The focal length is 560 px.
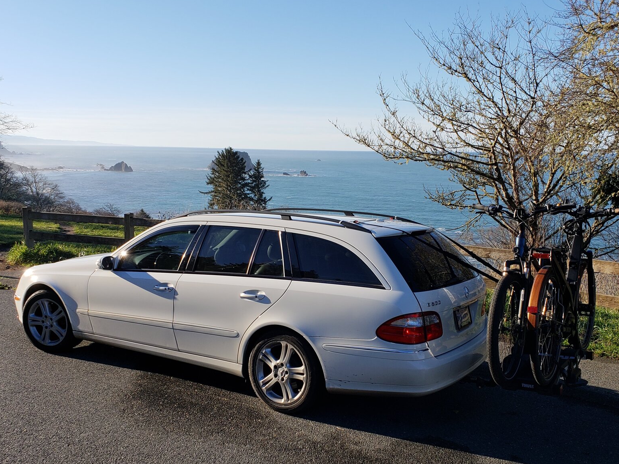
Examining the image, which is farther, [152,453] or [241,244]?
[241,244]

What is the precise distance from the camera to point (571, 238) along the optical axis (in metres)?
4.79

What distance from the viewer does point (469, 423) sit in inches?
170

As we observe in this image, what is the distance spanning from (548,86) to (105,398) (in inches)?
487

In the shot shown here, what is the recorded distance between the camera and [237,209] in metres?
5.62

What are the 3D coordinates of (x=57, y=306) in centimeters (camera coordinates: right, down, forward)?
(-264, 79, 604)

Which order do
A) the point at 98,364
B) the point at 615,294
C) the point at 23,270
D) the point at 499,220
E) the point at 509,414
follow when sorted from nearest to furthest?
the point at 509,414, the point at 98,364, the point at 499,220, the point at 23,270, the point at 615,294

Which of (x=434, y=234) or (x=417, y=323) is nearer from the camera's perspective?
(x=417, y=323)

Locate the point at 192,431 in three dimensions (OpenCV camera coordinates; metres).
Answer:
(-0.86, 1.48, 4.16)

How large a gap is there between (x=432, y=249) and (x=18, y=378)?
393 centimetres

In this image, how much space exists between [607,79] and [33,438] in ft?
34.4

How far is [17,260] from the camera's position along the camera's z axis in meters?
12.0

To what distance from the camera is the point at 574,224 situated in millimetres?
4800

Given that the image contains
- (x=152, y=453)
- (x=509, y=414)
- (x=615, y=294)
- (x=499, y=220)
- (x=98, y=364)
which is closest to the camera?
(x=152, y=453)

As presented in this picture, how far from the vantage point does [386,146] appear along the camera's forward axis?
589 inches

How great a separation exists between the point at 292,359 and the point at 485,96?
38.6 feet

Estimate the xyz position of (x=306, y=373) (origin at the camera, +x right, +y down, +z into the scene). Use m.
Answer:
(-0.02, 1.10, 4.34)

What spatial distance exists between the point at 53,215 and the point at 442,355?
417 inches

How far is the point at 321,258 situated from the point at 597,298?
470 centimetres

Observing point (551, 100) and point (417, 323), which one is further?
point (551, 100)

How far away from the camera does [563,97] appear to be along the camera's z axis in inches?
469

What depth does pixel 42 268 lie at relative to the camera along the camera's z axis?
6225 mm

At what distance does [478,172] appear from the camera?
1507cm
